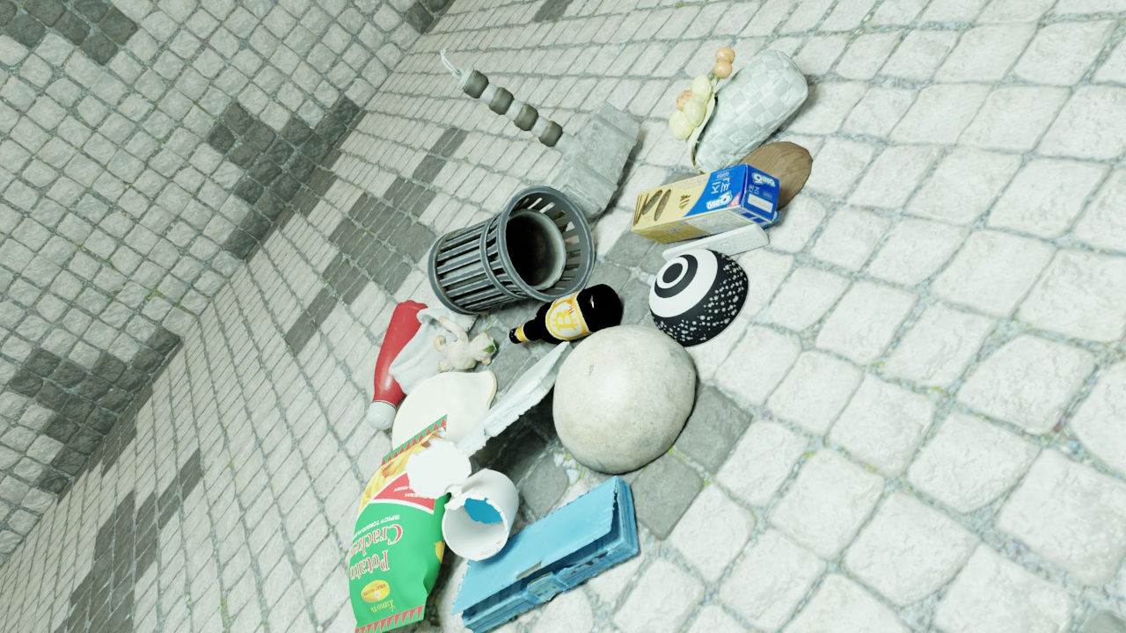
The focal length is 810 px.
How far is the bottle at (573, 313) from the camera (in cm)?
109.6
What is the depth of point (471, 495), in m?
0.877
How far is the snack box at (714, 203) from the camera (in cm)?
99.1
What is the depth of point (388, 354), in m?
1.319
